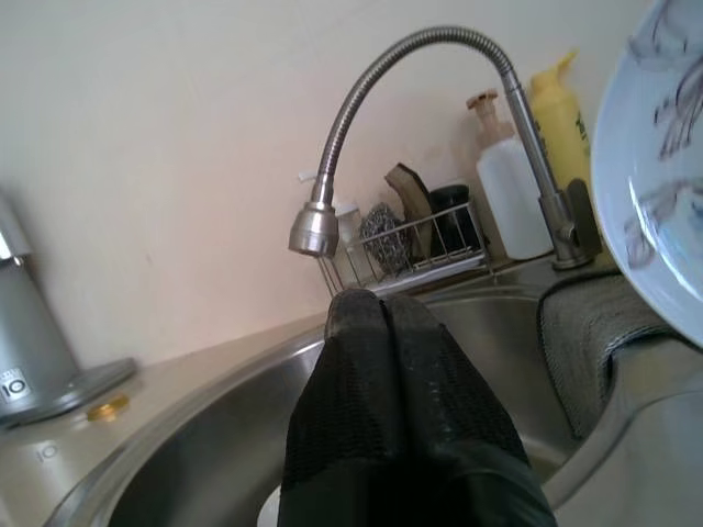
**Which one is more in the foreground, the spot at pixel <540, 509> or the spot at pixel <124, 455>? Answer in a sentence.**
The spot at pixel <540, 509> is nearer.

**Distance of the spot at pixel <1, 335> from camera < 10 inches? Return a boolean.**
false

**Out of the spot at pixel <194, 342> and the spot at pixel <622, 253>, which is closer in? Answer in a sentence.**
Pretty sure it's the spot at pixel <622, 253>.

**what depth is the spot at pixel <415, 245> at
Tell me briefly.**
Approximately 20.1 inches.

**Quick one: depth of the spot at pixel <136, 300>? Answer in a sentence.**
I'd say 28.9 inches.

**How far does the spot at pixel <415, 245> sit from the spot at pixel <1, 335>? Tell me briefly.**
About 24.7 inches, straight-line.

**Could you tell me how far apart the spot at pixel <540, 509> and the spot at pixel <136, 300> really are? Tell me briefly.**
Looks like 30.6 inches.

